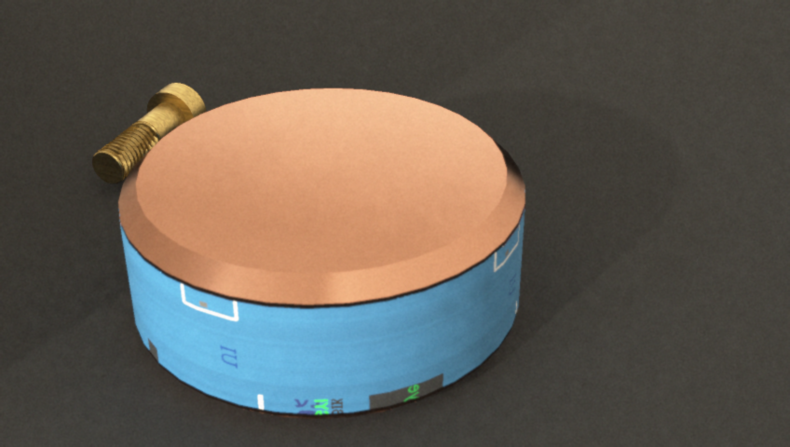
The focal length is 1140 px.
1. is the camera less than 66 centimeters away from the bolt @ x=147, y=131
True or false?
true
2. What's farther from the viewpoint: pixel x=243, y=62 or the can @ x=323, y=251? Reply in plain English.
Looks like pixel x=243, y=62.
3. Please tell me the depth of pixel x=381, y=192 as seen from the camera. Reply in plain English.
Looks like 23.1 centimeters.
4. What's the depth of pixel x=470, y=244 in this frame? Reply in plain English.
Its depth is about 21.7 centimeters.
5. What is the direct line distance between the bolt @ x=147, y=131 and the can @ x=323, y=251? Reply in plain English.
10.9 centimeters or so.
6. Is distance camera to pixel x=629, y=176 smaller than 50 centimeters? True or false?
true
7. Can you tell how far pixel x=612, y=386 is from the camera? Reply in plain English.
Around 23.3 centimeters.
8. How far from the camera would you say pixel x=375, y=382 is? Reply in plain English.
Roughly 21.7 centimeters.
